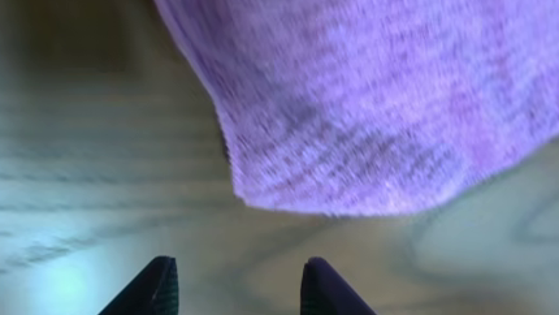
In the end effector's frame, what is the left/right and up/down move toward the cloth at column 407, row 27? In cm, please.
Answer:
Move 7.2 centimetres to the right and 3.2 centimetres up.
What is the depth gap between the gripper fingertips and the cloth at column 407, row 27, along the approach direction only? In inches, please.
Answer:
4.2 inches forward.
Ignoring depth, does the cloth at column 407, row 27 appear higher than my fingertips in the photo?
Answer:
Yes.
